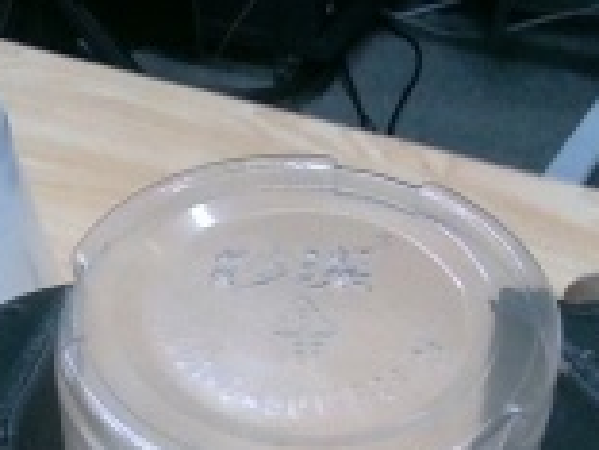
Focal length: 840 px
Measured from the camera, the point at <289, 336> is 8 cm away.
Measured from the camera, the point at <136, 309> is 8 cm away.
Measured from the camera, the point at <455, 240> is 9 cm away.
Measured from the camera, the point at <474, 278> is 9 cm away.
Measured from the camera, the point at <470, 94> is 175 cm away.
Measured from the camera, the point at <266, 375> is 8 cm away.
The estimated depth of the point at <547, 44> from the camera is 190 cm.
